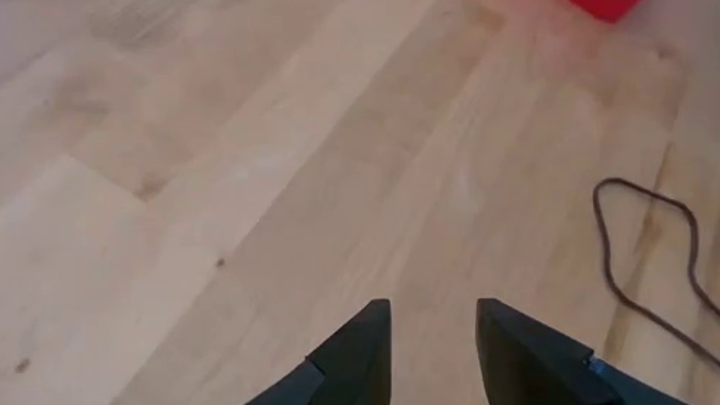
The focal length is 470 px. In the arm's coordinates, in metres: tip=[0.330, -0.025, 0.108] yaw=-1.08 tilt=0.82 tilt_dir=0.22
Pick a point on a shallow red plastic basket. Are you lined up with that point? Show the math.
Shallow red plastic basket: at (614, 2)
Spot straight below the gripper: (343, 391)
Offset right in the image ≈ 0.185 m
Offset up in the image ≈ 0.278 m
Image right, in the arm's axes = (cos(yaw), sin(yaw)) = (cos(-1.08), sin(-1.08)) = (0.471, -0.882)
Image up, in the arm's axes = (-sin(yaw), cos(yaw)) = (0.882, 0.471)
Move = offset right * image right + offset up * image up = 0.185 * (0.471, -0.882) + 0.278 * (0.882, 0.471) = (0.332, -0.032) m
Goal = tip + move = (0.330, -0.025) + (0.332, -0.032) = (0.662, -0.057) m
Distance to move = sqrt(0.332^2 + (-0.032)^2) = 0.334 m
Lined up (within 0.02 m)? 0.334 >= 0.02, so no
